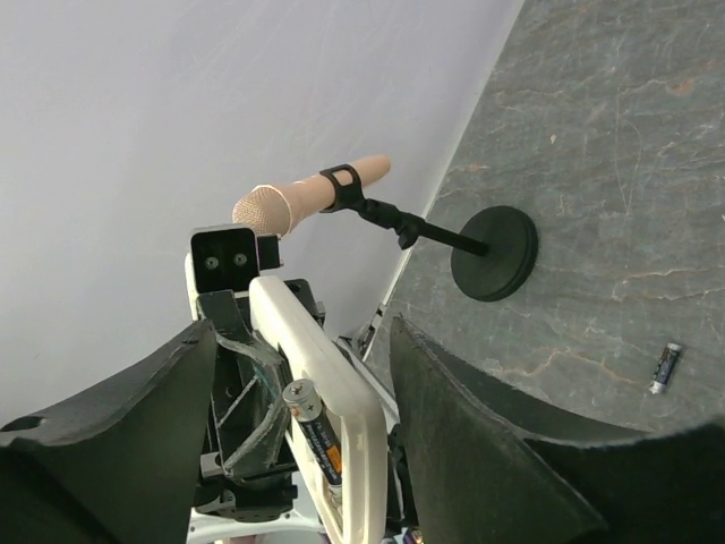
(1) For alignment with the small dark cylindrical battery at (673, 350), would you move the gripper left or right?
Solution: Easy: right.
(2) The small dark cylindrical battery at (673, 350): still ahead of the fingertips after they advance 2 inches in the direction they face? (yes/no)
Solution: Yes.
